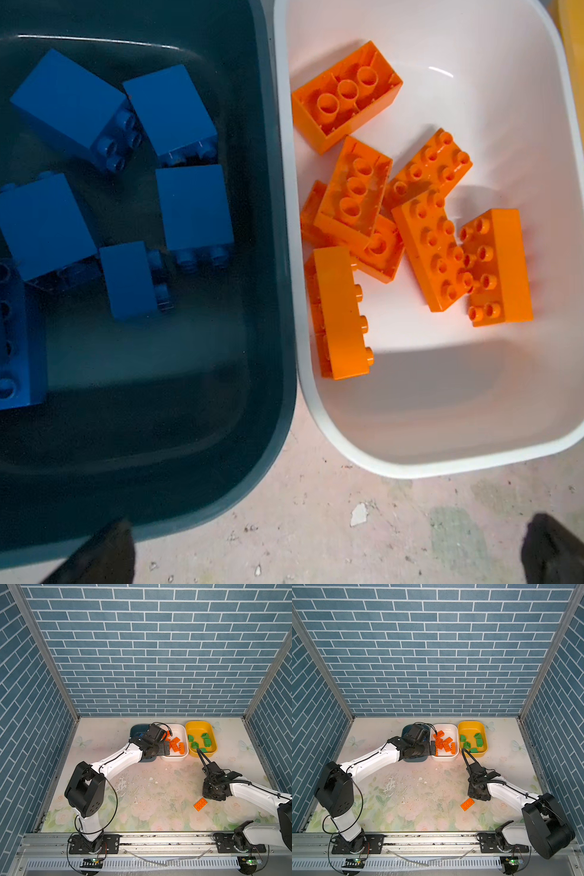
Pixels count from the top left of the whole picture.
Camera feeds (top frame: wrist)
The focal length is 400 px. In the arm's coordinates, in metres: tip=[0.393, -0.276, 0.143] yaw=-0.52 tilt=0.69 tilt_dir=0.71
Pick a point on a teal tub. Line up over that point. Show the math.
Teal tub: at (142, 468)
Going straight down, the gripper lands at: (278, 471)
Error right in the image ≈ -0.057 m
Error up in the image ≈ -0.006 m
Image right, in the arm's axes = (cos(yaw), sin(yaw)) = (cos(-0.52), sin(-0.52)) = (0.868, -0.497)
Image up, in the arm's axes = (-sin(yaw), cos(yaw)) = (0.497, 0.868)
Move = error right * image right + error up * image up = -0.057 * (0.868, -0.497) + (-0.006) * (0.497, 0.868) = (-0.052, 0.023) m
Goal = tip + move = (0.393, -0.276) + (-0.052, 0.023) = (0.341, -0.253) m
Length of the move = sqrt((-0.052)^2 + 0.023^2) = 0.057 m
Lined up already (within 0.02 m)? 0.057 >= 0.02, so no
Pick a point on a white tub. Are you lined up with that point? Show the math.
White tub: at (450, 401)
Going straight down, the gripper lands at: (278, 471)
Error right in the image ≈ 0.116 m
Error up in the image ≈ 0.019 m
Image right, in the arm's axes = (cos(yaw), sin(yaw)) = (cos(-0.52), sin(-0.52)) = (0.868, -0.497)
Image up, in the arm's axes = (-sin(yaw), cos(yaw)) = (0.497, 0.868)
Move = error right * image right + error up * image up = 0.116 * (0.868, -0.497) + 0.019 * (0.497, 0.868) = (0.110, -0.041) m
Goal = tip + move = (0.393, -0.276) + (0.110, -0.041) = (0.503, -0.317) m
Length of the move = sqrt(0.110^2 + (-0.041)^2) = 0.117 m
Lined up (within 0.02 m)? 0.117 >= 0.02, so no
